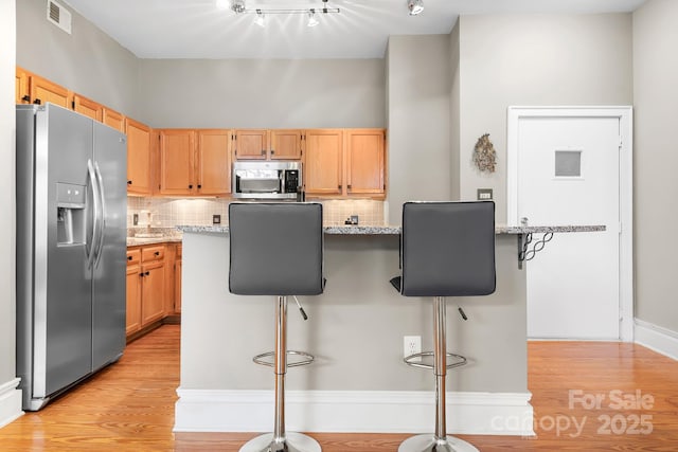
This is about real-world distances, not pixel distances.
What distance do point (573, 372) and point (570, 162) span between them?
189 centimetres

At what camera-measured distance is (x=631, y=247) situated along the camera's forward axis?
377cm

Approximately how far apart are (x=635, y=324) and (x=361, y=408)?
3015mm

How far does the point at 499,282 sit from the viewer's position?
84.8 inches

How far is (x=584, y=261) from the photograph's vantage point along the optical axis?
3.83 meters

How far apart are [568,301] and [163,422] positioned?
3.46m

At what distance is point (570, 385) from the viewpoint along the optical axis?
2754mm

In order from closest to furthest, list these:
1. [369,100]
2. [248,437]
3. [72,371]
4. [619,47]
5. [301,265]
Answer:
[301,265], [248,437], [72,371], [619,47], [369,100]

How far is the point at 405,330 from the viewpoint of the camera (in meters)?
2.17

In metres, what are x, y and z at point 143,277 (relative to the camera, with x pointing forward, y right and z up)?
(3.86, -1.82, -0.48)

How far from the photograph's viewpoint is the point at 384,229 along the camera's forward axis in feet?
6.33

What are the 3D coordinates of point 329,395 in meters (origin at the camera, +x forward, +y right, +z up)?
(2.16, -0.05, -0.88)

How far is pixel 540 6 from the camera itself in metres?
3.71

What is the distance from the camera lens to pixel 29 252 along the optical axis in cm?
236

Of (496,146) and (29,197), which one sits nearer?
(29,197)

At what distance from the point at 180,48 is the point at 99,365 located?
346 centimetres

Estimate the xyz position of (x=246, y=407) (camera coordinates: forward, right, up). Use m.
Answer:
(2.17, -0.48, -0.94)

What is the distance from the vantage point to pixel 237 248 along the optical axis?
1750mm

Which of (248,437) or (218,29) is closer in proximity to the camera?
(248,437)

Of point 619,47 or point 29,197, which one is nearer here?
point 29,197

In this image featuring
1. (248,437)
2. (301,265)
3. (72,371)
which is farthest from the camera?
(72,371)

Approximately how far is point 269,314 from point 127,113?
372cm

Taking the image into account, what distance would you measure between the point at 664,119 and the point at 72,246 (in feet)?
14.8
